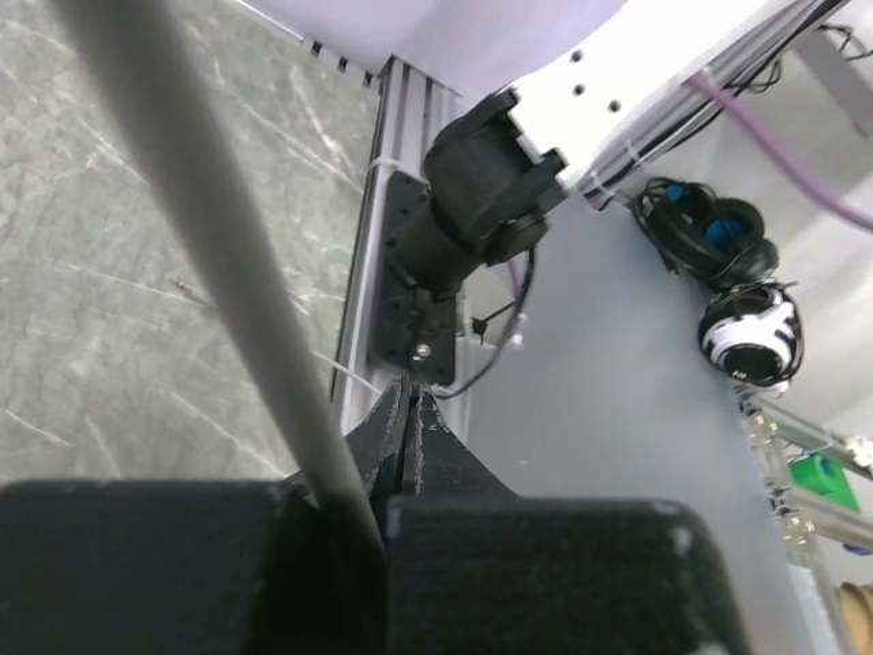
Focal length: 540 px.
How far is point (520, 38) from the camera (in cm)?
56.7
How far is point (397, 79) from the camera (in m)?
0.567
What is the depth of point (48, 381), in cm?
25.3
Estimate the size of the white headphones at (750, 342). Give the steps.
Real span ≈ 12.1 cm
Edge pixels: (750, 284), (750, 385)
Span in the image = 385 - 284 = 101 px
